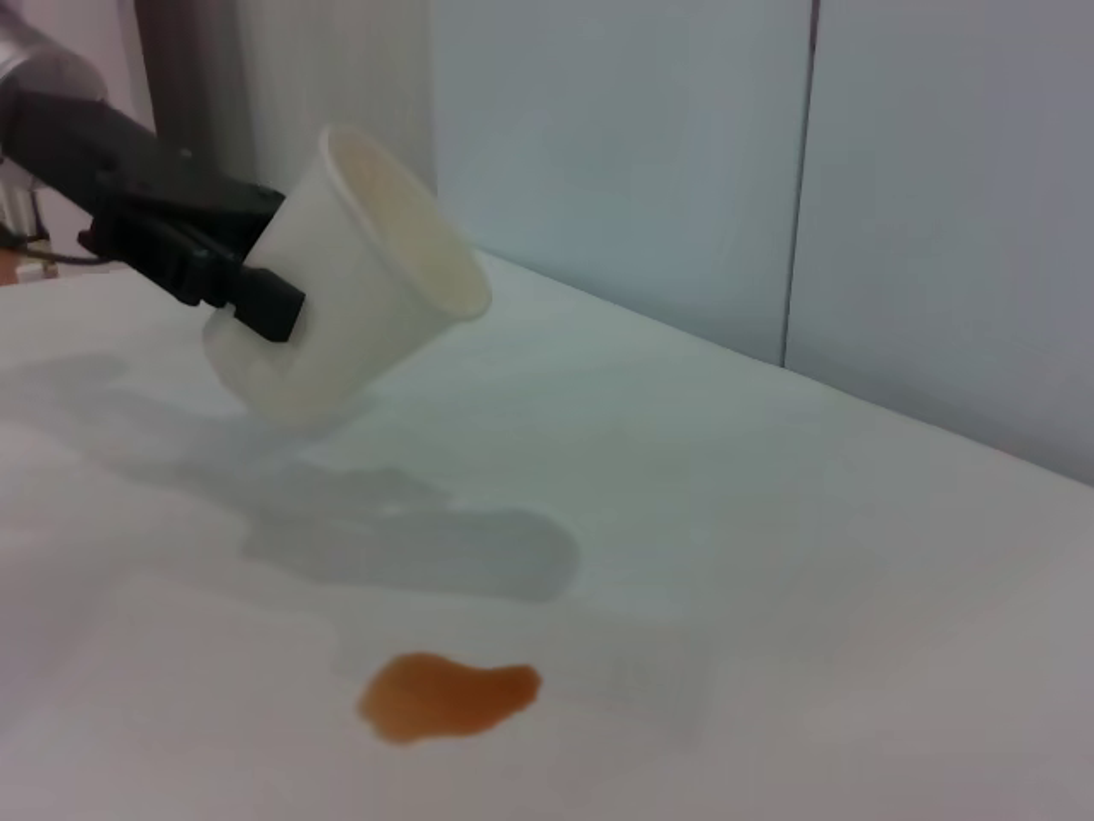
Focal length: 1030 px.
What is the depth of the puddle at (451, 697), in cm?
33.7
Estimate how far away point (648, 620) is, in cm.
38.6
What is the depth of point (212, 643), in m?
0.367
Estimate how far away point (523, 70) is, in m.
0.804
